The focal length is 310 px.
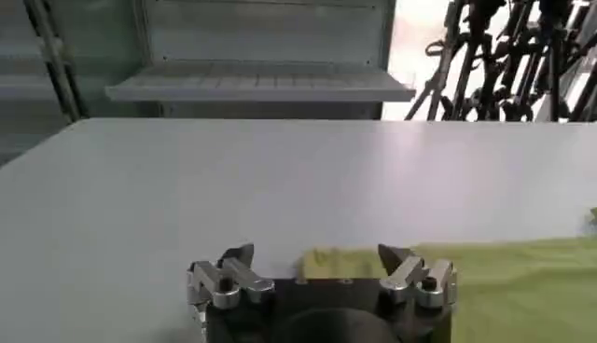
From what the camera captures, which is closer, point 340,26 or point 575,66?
point 340,26

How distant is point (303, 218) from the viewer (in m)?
0.276

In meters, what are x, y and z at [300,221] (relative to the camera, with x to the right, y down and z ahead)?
(0.001, 0.040, 0.272)

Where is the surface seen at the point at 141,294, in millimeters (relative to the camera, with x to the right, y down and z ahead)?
(-103, 78, 200)

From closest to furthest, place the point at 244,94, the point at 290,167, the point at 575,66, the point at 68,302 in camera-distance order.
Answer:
the point at 68,302 < the point at 290,167 < the point at 244,94 < the point at 575,66

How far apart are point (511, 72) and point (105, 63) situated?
1293 millimetres

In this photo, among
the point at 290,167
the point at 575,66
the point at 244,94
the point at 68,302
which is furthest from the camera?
the point at 575,66

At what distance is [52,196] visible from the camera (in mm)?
293

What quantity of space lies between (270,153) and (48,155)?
267mm

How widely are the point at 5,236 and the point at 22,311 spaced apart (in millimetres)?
94

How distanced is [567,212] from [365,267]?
0.224m

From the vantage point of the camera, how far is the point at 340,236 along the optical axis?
0.256 m

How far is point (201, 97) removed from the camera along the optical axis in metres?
0.895

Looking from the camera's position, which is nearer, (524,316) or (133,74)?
(524,316)

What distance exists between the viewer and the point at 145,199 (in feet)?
0.961

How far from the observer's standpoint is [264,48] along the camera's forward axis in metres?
1.167

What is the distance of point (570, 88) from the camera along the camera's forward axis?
1.231 meters

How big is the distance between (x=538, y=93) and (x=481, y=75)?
1.368ft

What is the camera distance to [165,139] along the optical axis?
0.415m

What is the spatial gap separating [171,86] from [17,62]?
24.40 inches

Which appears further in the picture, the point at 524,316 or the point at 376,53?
the point at 376,53

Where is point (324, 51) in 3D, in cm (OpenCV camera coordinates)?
(9.6, -48.0, 119.1)

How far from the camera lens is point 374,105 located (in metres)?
1.249
